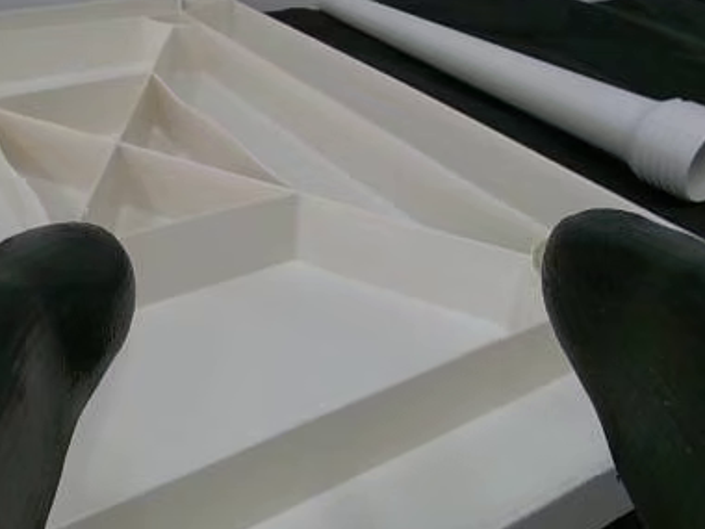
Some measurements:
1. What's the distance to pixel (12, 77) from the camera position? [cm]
Approx. 45.9 centimetres
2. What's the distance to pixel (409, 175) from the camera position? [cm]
Approx. 37.2 centimetres
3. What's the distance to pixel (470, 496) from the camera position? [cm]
Approx. 21.0 centimetres
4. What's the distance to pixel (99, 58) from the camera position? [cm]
Approx. 48.9 centimetres
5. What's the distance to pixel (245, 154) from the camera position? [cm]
Approx. 35.5 centimetres
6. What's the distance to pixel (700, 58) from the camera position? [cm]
Approx. 61.0 centimetres
